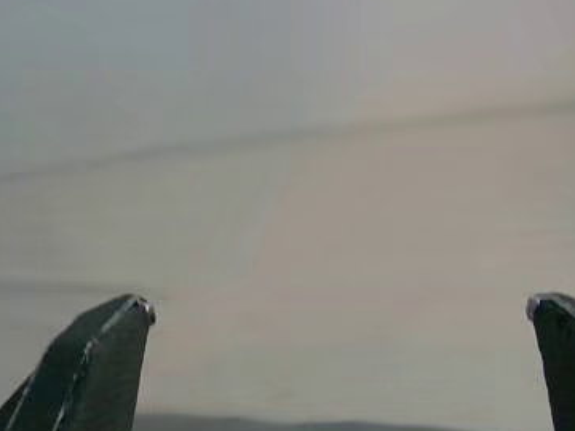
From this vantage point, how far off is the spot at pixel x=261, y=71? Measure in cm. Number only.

82.1

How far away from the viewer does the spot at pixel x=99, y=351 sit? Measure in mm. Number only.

86

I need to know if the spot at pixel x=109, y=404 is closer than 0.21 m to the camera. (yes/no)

Yes

